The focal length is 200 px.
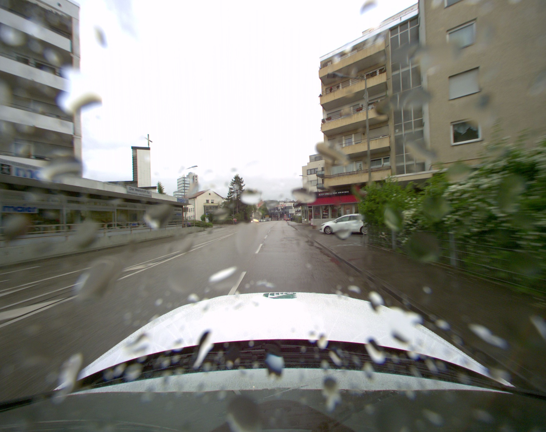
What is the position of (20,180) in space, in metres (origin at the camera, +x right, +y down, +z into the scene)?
(-12.01, -1.59, 9.56)

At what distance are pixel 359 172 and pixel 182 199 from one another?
19782 millimetres

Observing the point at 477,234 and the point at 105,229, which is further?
the point at 105,229

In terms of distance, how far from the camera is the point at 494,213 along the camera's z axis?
378 centimetres

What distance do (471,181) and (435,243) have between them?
2.26 meters

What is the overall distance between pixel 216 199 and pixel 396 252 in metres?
69.0

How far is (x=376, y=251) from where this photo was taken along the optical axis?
25.0ft

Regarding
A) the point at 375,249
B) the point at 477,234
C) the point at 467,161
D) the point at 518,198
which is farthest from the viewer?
the point at 467,161

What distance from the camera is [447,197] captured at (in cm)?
447

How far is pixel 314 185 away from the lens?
50.4 m

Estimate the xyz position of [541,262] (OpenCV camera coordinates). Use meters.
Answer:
(4.21, 0.75, 3.25)

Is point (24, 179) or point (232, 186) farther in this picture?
point (232, 186)

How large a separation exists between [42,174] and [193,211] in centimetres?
5559

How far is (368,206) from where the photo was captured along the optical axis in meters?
8.59

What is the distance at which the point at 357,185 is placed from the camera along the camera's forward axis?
19669 millimetres

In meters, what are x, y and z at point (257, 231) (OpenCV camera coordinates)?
(-2.10, 1.76, 22.26)

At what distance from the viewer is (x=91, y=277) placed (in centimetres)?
551

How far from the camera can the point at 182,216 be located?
27.4 metres

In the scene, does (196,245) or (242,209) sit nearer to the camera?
(196,245)

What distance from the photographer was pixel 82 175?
14.3m

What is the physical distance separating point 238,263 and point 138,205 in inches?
667

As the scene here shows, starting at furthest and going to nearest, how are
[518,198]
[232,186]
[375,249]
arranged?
1. [232,186]
2. [375,249]
3. [518,198]

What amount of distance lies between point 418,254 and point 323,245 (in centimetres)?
391
